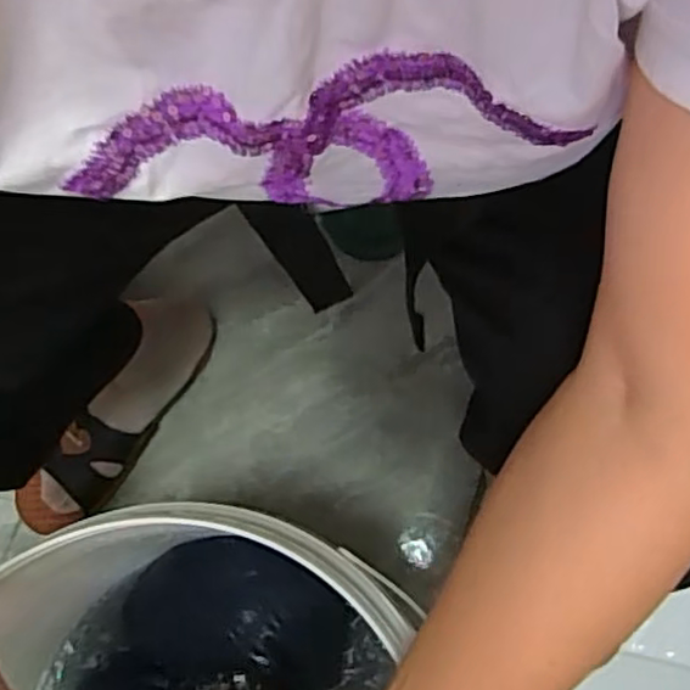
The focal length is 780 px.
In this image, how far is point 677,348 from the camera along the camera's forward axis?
21.3cm

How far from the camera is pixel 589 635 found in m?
0.250

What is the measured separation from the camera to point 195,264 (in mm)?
779

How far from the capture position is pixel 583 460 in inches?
9.77

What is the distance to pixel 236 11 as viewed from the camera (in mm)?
220

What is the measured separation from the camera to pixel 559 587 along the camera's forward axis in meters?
0.250

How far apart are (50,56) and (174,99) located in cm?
3.8

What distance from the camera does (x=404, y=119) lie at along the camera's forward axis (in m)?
0.256

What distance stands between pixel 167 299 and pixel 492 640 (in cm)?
54.8

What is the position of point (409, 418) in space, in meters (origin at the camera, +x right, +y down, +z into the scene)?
(0.068, 0.070, 0.747)

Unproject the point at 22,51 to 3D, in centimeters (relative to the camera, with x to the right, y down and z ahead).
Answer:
(-8.9, -8.3, 23.0)

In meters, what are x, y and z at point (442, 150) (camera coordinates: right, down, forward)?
(0.036, -0.069, 0.269)

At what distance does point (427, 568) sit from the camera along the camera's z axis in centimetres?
71.0

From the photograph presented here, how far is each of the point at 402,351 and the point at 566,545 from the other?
51.9 cm

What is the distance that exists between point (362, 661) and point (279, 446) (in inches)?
9.79

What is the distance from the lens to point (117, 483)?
74.0 cm
